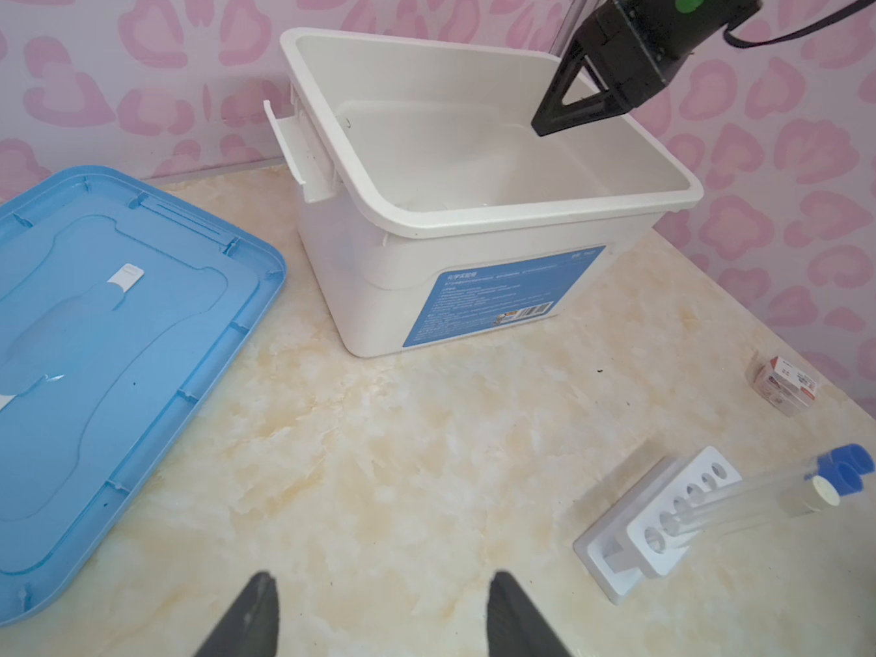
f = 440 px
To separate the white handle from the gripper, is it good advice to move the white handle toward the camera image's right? No.
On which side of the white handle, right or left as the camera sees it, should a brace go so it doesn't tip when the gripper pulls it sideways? Right.
